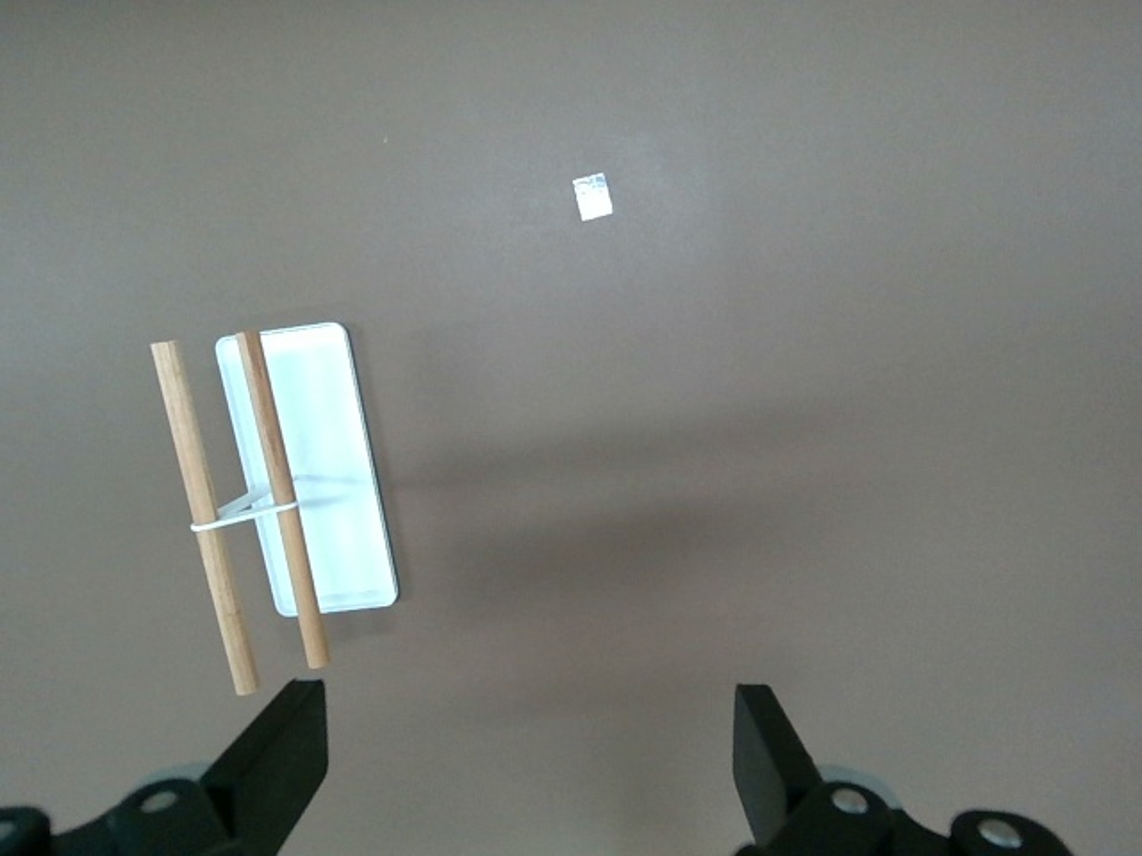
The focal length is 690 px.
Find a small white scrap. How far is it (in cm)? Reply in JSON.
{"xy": [593, 197], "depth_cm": 52.9}
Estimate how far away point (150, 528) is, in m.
0.592
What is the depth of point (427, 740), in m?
0.622
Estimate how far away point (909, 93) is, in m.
0.506
